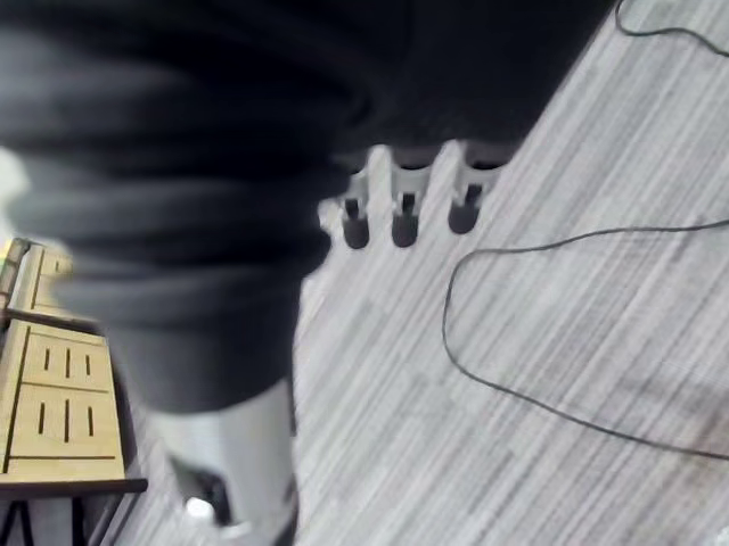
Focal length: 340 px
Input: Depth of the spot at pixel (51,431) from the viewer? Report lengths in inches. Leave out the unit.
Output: 52.0
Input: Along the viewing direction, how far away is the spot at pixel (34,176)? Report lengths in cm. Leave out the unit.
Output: 4.8
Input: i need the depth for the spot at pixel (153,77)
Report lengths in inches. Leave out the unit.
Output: 1.7
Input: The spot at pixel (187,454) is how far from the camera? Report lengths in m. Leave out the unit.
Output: 0.062
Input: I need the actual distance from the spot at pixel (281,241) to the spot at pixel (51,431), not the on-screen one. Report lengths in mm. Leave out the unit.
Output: 1811
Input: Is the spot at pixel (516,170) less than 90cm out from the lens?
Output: Yes.
